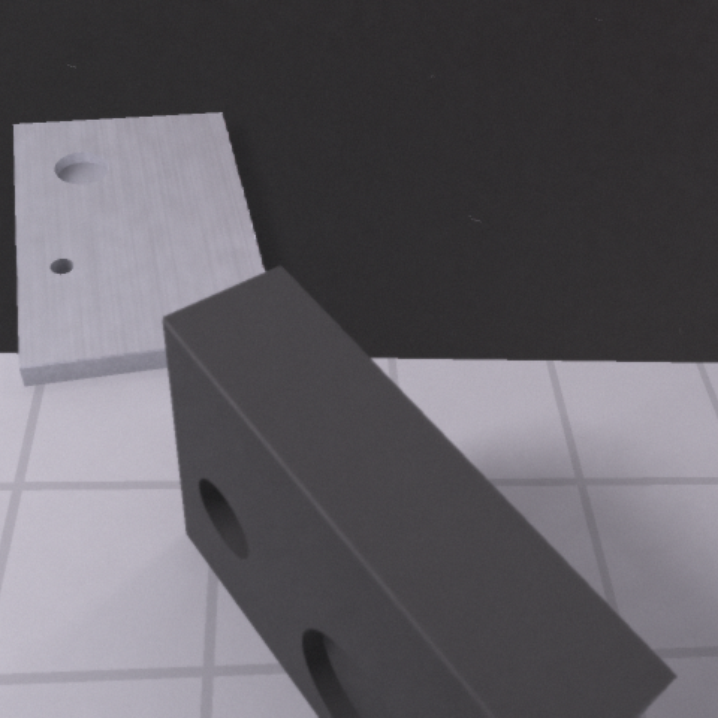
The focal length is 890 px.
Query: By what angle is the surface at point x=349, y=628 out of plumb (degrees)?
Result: 0 degrees
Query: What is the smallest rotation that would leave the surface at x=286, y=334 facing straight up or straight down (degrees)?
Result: 0 degrees
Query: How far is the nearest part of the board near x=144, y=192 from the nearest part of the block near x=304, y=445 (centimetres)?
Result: 4.6 centimetres
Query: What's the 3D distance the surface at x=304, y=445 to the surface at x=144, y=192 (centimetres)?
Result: 18.2 centimetres
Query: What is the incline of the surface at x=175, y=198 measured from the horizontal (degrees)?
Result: 0 degrees
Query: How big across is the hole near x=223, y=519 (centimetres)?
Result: 2.1 centimetres
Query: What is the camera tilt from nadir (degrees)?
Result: 41 degrees
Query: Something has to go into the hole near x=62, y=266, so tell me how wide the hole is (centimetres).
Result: 0.7 centimetres
